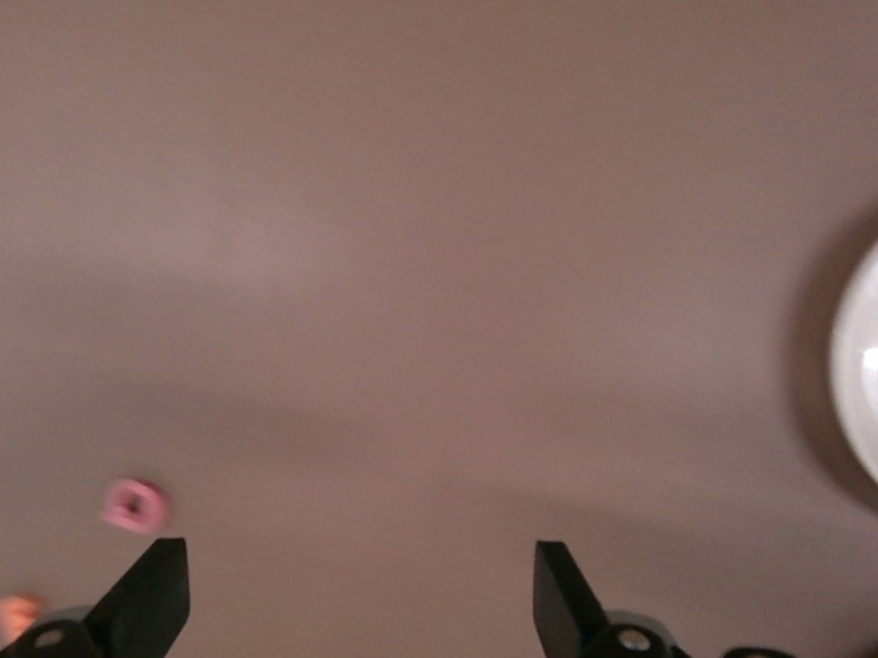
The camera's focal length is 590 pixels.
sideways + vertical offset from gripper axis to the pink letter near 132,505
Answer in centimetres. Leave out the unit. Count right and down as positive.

[-16.1, 5.7]

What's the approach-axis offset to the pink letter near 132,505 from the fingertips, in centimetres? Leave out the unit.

20.9

